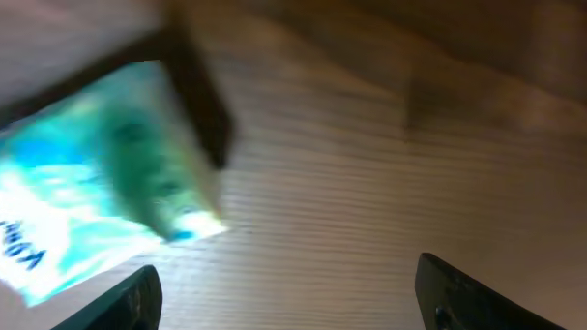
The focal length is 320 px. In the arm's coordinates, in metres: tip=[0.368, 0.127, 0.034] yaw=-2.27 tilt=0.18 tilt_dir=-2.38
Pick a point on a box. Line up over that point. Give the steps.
Box: at (198, 97)
Going straight down, the gripper lands at: (262, 211)
Error right in the picture ~ -0.021 m
Error up in the picture ~ 0.049 m
Picture right, in the arm's axes = (cos(yaw), sin(yaw)) = (cos(-2.27), sin(-2.27)) = (-0.644, -0.765)
Picture up, in the arm's axes = (-sin(yaw), cos(yaw)) = (0.765, -0.644)
Move = error right * picture right + error up * picture up = -0.021 * (-0.644, -0.765) + 0.049 * (0.765, -0.644) = (0.051, -0.015) m
Target = tip + move = (0.368, 0.127) + (0.051, -0.015) = (0.419, 0.112) m
Distance to move = sqrt(0.051**2 + (-0.015)**2) = 0.053 m
Lined up to begin with (within 0.02 m)? 0.053 >= 0.02, so no
